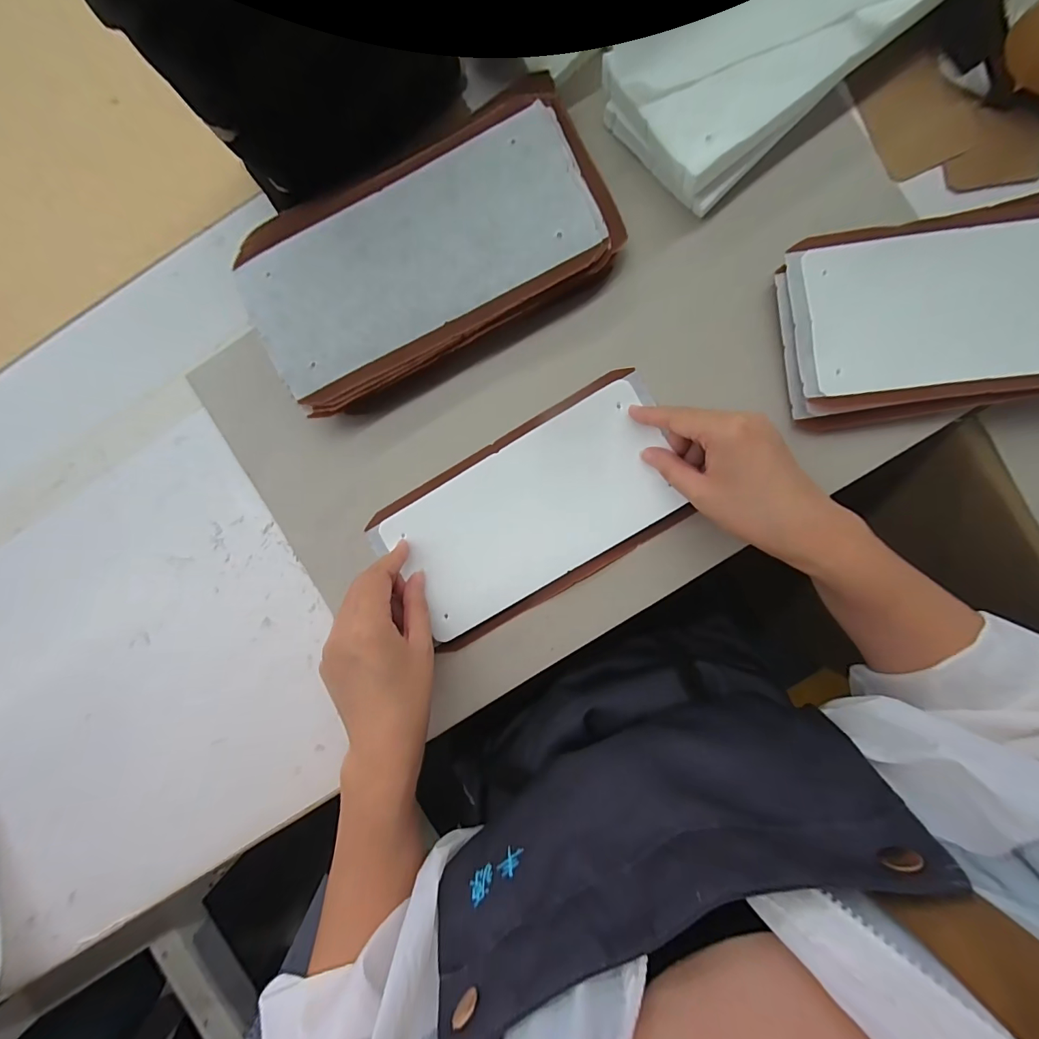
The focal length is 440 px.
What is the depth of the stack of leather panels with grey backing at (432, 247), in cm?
33.3
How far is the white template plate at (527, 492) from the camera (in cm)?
35.0
